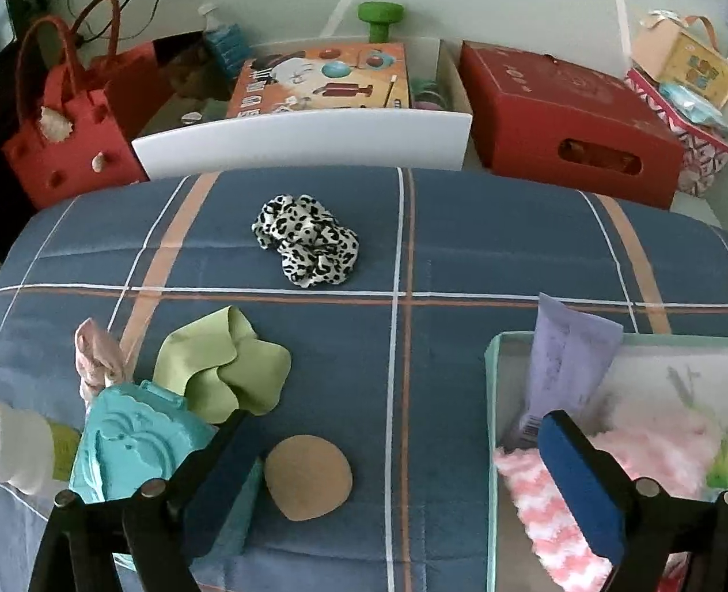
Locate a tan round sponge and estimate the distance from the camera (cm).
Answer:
(308, 477), 17.5 cm

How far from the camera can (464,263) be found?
262mm

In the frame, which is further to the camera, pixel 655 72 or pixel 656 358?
pixel 655 72

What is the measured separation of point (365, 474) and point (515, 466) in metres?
0.084

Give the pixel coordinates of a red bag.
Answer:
(71,131)

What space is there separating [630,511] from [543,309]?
150 mm

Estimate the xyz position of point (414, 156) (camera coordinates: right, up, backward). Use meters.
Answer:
(0.052, 0.151, -0.360)

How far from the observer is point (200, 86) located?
470 millimetres

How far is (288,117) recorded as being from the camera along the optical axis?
32.9 centimetres

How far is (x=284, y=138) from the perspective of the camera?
0.348 meters

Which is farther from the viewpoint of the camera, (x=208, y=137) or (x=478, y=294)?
(x=208, y=137)

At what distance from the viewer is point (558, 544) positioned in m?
0.123

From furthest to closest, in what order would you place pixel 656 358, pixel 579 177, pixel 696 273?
pixel 579 177, pixel 696 273, pixel 656 358

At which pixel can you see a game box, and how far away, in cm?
(322, 80), 39.0 cm

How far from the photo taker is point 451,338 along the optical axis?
229 mm

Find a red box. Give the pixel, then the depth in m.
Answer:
(564, 120), 0.351 m

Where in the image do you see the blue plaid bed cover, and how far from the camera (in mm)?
(427, 242), 274 mm

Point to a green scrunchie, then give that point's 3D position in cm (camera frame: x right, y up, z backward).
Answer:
[226, 369], at (-8.2, -4.2, -19.4)

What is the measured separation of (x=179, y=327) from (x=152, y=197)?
7.22 inches

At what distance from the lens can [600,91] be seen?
394mm

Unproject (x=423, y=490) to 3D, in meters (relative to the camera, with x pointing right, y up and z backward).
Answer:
(0.032, -0.110, -0.177)

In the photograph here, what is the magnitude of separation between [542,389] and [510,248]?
135mm

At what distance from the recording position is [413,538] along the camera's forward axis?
0.162 m
